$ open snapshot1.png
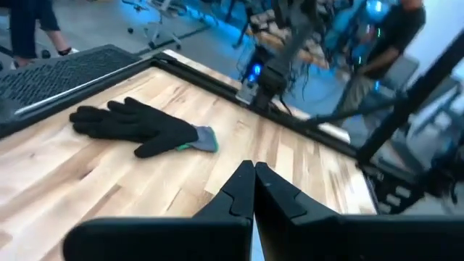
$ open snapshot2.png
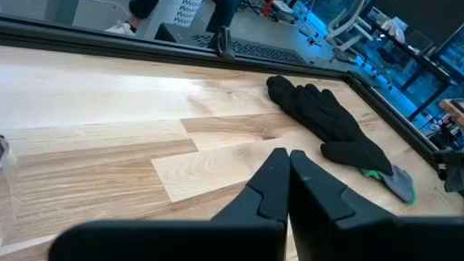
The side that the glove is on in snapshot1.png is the left.
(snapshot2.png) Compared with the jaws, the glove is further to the right in the image.
